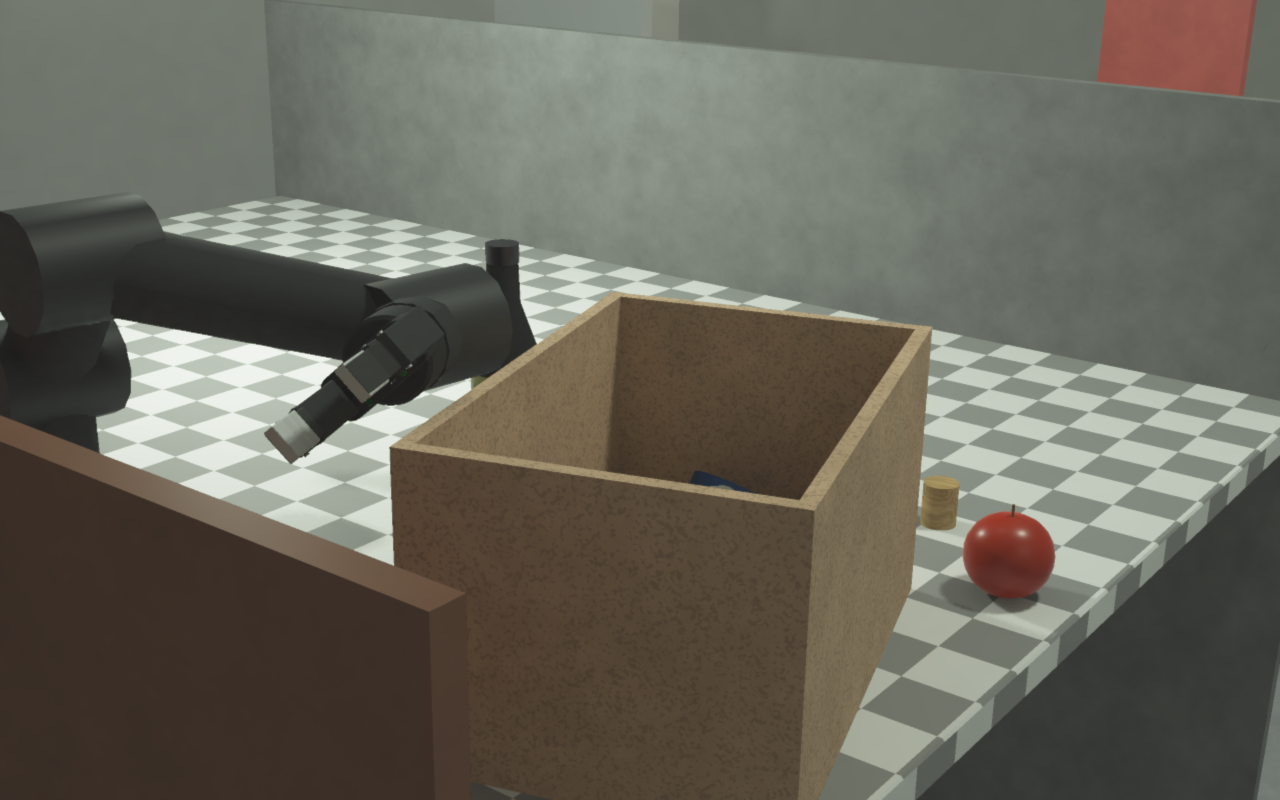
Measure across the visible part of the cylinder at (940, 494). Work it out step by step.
Physical span ≈ 4.6 cm
Opposite edges: (937, 529), (942, 476)
Apparent span = √((942 − 937)² + (529 − 476)²) = 53 px
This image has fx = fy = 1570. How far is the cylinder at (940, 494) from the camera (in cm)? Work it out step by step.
Distance from the camera = focal length × physical span / apparent span = 1570 × 4.6 / 53 = 136.3 cm
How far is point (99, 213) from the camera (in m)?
1.167
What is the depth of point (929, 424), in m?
1.635
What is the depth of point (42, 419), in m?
1.242
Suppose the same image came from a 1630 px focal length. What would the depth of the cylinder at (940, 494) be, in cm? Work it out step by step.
Distance from the camera = focal length × physical span / apparent span = 1630 × 4.6 / 53 = 141.5 cm
